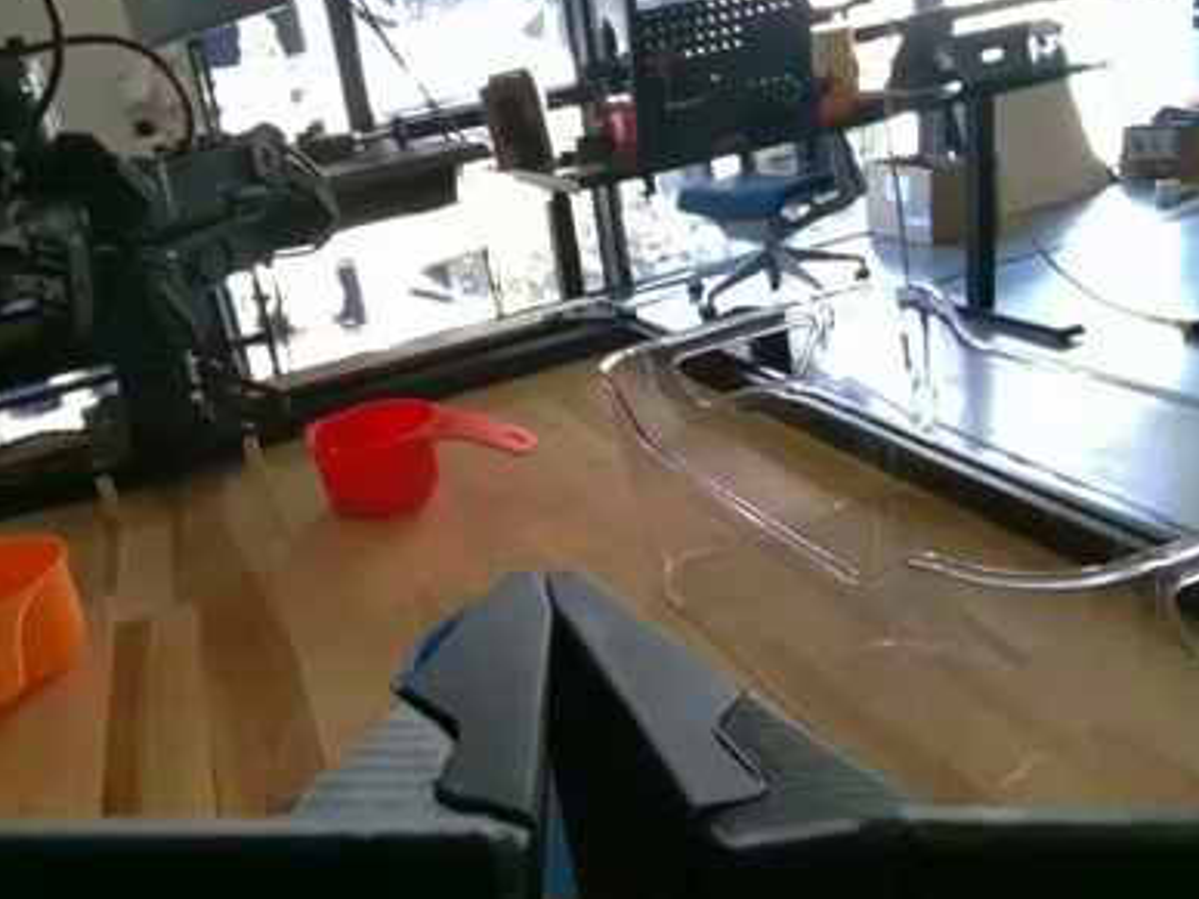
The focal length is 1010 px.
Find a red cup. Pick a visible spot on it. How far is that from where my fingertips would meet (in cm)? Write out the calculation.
Where the fingertips would meet: at (553, 609), depth ≈ 10.9 cm
Red cup: at (372, 440), depth ≈ 64.2 cm
Forward = object depth - fingertip depth = 64.2 - 10.9 = 53.3 cm
Right of the fingertips ≈ -6.4 cm
Down from the fingertips ≈ -1.8 cm
Total distance = sqrt(forward^2 + right^2 + down^2) = sqrt(53.3^2 + (-6.4)^2 + (-1.8)^2) = 53.7 cm
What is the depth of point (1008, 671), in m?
0.367
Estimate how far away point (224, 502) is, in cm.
67.2
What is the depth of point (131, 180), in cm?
66.2
